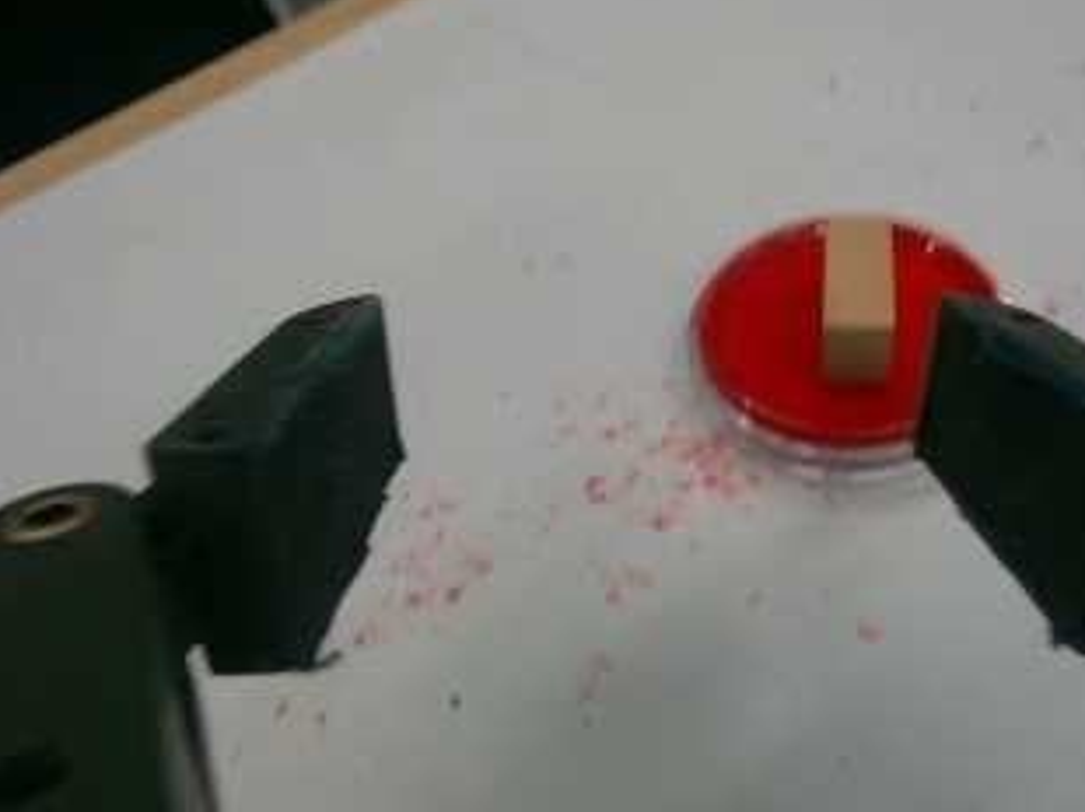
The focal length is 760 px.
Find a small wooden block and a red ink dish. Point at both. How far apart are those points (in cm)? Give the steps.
Small wooden block: pixel (859, 313), depth: about 16.9 cm
Red ink dish: pixel (834, 428), depth: about 17.2 cm
Offset across the image: about 2.6 cm
Depth offset = 17.2 - 16.9 = 0.3 cm
Straight-line distance = sqrt(offset across the image^2 + depth offset^2) = sqrt(2.6^2 + 0.3^2) = 2.6 cm
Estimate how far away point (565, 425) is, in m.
0.199
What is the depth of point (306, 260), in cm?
26.4
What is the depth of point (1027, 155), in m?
0.214
